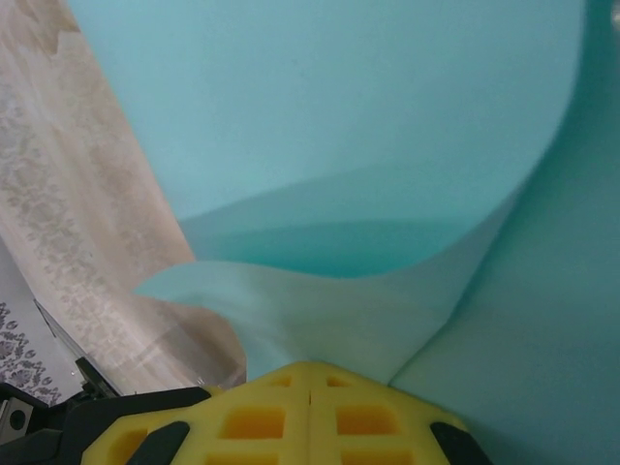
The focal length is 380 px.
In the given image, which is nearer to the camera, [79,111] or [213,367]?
[79,111]

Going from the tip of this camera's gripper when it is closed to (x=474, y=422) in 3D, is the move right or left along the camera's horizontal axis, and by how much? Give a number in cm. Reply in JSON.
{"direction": "right", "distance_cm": 2.7}

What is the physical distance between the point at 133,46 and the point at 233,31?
0.04m

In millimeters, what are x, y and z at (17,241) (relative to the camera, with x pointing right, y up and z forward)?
(-313, -5, 403)

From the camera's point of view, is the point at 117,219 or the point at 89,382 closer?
the point at 117,219

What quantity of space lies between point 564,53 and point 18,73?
7.34 inches

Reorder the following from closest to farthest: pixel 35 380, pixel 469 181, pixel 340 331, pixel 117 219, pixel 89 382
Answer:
pixel 469 181 → pixel 340 331 → pixel 117 219 → pixel 89 382 → pixel 35 380

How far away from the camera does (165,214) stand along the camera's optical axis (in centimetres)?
11.3

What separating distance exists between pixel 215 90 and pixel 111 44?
41 millimetres

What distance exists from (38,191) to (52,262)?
9.9cm

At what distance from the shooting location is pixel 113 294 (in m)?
0.20

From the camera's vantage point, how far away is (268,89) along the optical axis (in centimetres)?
6.1

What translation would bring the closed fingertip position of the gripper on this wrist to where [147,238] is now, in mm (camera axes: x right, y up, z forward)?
(-57, 35, 38)

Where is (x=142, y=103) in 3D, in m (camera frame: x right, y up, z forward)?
(-0.040, 0.032, 0.091)

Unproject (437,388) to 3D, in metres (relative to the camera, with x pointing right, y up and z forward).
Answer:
(0.022, -0.026, 0.066)

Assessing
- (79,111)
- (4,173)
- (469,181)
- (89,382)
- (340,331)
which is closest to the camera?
(469,181)

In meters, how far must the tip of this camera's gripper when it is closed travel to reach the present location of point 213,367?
0.07

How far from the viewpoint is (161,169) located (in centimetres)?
10.0

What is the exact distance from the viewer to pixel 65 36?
10.6 centimetres

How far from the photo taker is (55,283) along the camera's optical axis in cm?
34.5

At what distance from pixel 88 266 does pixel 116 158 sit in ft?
0.41

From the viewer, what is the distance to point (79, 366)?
1.406ft

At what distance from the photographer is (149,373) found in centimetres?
23.2

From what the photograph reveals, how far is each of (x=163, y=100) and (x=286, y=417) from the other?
0.231 feet

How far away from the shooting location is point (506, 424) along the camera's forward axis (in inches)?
2.32

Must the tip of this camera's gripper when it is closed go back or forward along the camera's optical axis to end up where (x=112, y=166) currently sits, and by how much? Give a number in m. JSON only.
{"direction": "forward", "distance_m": 0.030}
